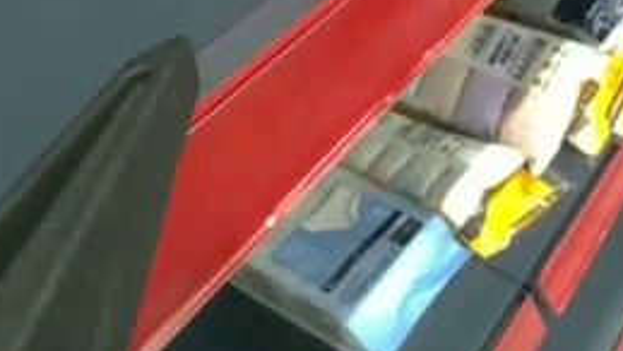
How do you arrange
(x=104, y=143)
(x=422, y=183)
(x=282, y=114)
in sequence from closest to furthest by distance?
(x=104, y=143), (x=282, y=114), (x=422, y=183)

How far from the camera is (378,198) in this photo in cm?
68.1

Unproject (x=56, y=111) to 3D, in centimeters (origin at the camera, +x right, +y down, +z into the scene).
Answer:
(-6.5, -1.7, 21.9)

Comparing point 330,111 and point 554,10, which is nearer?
point 330,111

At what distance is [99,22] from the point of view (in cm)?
24.1

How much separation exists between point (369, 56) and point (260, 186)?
5.5 centimetres

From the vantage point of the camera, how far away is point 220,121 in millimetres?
211

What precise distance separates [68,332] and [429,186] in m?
0.604

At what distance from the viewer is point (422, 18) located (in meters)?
0.258

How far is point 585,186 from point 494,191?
0.094 m

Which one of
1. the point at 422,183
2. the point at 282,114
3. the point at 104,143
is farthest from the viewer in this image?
the point at 422,183

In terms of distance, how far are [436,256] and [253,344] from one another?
0.160 metres

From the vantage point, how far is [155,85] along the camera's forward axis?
4.62 inches

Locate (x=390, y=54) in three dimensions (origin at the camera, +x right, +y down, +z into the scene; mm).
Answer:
(25, -38, 249)

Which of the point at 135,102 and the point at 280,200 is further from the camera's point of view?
the point at 280,200

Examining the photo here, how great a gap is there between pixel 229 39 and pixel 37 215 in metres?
0.132

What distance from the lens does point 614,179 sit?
28.71 inches

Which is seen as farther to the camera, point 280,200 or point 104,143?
point 280,200

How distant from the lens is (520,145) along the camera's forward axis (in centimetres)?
70.4

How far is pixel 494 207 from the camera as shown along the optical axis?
0.688 m

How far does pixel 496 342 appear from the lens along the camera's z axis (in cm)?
63.4

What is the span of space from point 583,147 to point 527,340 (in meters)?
0.194

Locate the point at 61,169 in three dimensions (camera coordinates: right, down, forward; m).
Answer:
(-0.030, -0.001, 0.104)
